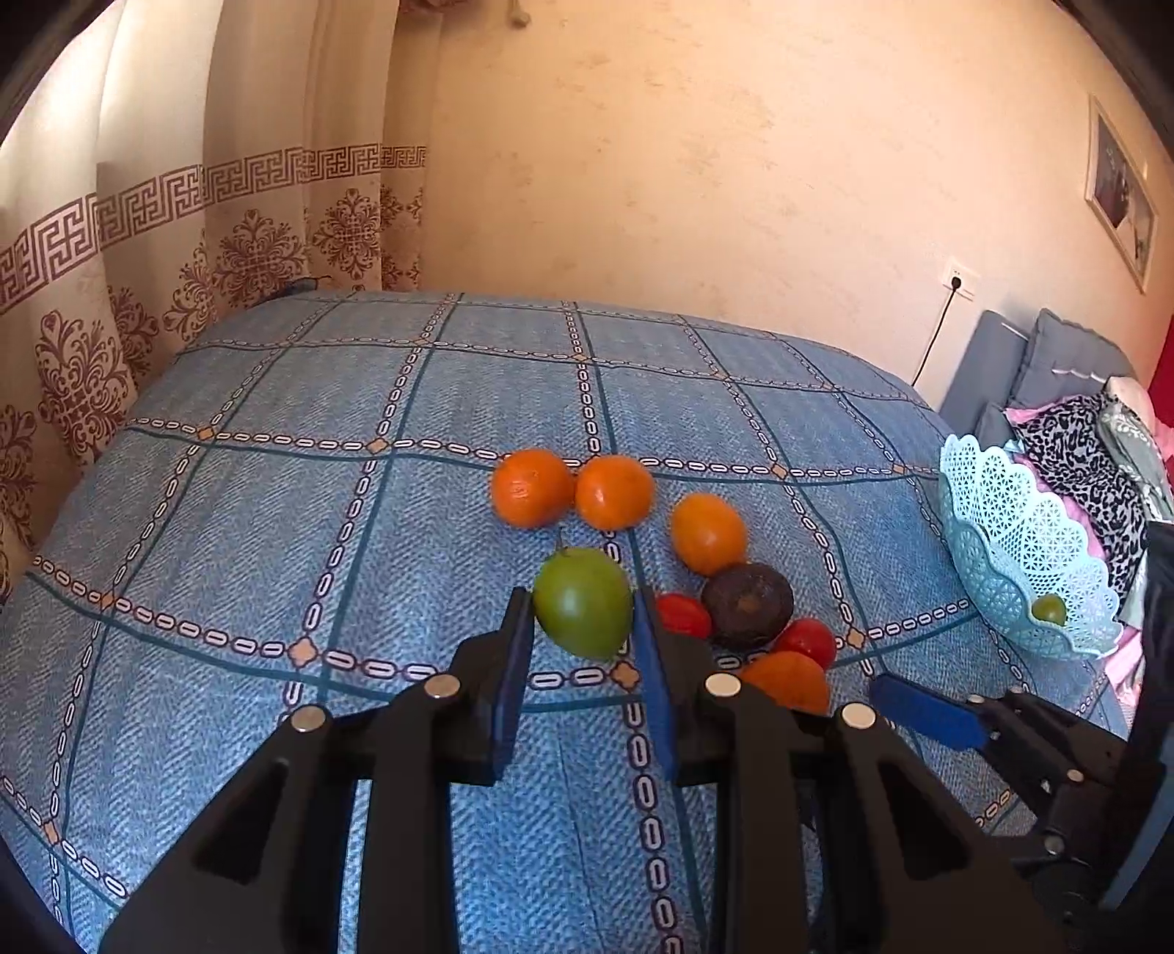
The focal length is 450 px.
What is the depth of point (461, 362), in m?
0.311
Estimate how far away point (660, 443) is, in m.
0.279
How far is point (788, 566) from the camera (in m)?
0.218
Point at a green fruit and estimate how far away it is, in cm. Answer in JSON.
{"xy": [582, 602], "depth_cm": 11.0}
